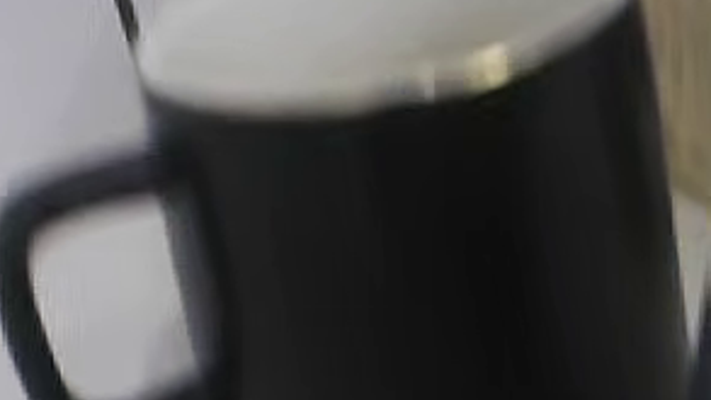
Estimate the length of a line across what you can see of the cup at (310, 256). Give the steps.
Real span: about 10.8 cm
Edge pixels: (0, 308), (668, 197)
Span in the image = sqrt((668 - 0)^2 + (308 - 197)^2) = 677 px
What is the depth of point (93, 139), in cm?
34.1
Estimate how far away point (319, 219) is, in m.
0.17
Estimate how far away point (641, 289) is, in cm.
19.0
